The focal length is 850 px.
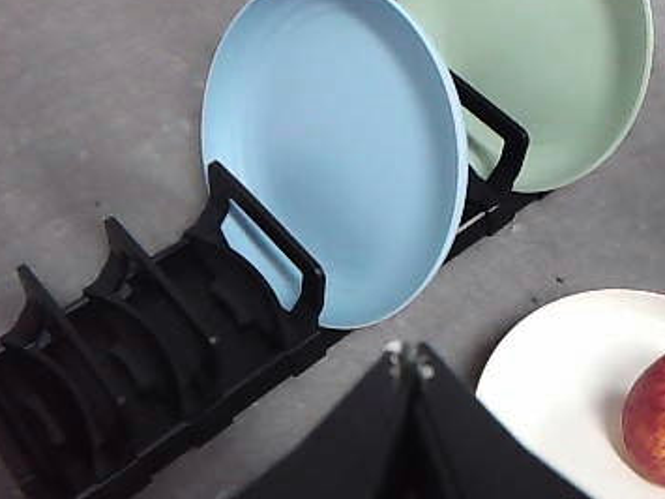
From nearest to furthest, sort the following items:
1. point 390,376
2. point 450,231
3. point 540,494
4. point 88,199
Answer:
point 540,494, point 390,376, point 450,231, point 88,199

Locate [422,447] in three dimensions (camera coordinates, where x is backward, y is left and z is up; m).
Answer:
(-0.107, -0.011, -0.025)

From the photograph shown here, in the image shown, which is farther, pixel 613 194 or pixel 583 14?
pixel 613 194

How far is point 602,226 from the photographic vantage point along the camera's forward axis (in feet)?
1.915

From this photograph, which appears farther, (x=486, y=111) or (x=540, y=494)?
(x=486, y=111)

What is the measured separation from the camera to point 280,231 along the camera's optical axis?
0.486 m

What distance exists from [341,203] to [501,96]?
5.98 inches

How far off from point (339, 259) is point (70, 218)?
0.643 ft

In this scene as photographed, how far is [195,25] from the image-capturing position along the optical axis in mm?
708

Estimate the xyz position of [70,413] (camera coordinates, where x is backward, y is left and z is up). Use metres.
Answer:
(-0.480, 0.140, -0.088)

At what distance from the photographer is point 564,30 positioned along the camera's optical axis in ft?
1.747

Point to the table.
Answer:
[23, 87]

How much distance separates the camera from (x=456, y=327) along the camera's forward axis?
21.15 inches

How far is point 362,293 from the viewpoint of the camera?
0.500 m

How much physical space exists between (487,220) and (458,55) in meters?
0.122

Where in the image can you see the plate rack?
[113, 376]

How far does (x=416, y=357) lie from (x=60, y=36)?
2.109ft

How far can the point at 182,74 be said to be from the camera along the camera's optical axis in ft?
2.207

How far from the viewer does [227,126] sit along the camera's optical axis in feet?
1.777
